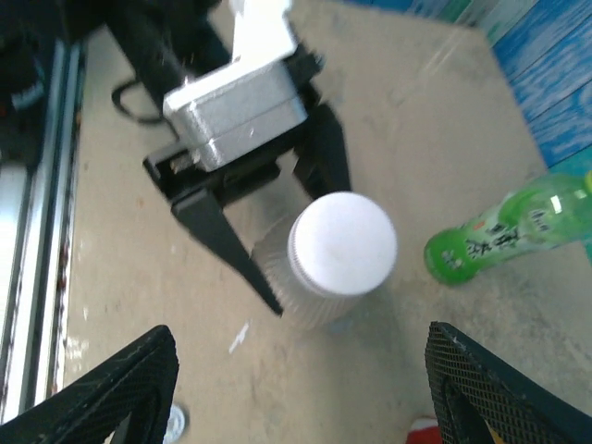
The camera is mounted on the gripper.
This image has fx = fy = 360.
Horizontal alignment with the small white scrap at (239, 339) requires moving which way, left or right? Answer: left
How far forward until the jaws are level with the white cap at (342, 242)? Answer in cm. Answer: roughly 4.3 centimeters
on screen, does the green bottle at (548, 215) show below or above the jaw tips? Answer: above
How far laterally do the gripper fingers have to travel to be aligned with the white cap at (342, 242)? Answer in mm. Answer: 15 millimeters to the right
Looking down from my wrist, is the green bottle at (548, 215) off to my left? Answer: no
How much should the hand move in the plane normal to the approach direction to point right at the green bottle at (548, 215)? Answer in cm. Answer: 21.3 centimeters to the right and 6.7 centimeters down
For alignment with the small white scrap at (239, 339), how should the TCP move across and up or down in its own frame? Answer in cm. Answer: 6.0 centimeters to the left and 19.5 centimeters down
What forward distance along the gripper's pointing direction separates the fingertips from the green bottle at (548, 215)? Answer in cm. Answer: roughly 20.9 centimeters
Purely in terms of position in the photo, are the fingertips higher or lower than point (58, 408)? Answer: higher
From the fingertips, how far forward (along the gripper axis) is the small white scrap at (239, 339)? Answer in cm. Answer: roughly 18.9 centimeters
